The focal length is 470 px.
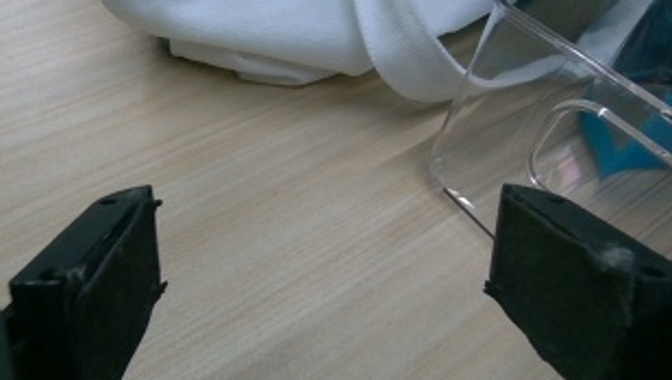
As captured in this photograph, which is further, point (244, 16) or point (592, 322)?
point (244, 16)

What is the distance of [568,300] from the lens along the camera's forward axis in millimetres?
78

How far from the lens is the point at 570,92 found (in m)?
0.133

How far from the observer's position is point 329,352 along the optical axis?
0.147 meters

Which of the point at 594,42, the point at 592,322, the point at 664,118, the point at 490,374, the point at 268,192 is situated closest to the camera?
the point at 592,322

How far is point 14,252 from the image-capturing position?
0.490 ft

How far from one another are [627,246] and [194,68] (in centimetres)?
19.5

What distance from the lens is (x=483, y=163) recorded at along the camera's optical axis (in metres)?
0.174

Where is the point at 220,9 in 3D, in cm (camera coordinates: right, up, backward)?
(-4.7, 7.4, -18.8)

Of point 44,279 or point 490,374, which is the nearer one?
point 44,279

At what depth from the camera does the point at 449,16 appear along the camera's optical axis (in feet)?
0.638

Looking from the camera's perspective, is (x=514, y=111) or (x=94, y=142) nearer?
(x=514, y=111)

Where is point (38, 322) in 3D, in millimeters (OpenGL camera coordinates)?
(-40, -18, -60)

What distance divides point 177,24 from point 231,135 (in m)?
0.051

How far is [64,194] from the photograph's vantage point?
16.6cm

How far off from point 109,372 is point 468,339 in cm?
11.8

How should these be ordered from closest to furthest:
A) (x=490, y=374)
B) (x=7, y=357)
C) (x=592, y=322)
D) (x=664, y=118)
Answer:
(x=7, y=357) → (x=592, y=322) → (x=664, y=118) → (x=490, y=374)

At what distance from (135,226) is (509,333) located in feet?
0.422

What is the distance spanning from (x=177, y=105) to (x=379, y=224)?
0.338ft

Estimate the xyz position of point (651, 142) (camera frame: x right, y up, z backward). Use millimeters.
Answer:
(76, 12, -121)

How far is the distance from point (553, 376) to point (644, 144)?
0.077 m

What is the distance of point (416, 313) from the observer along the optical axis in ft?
0.527

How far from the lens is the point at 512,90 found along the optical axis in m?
0.149
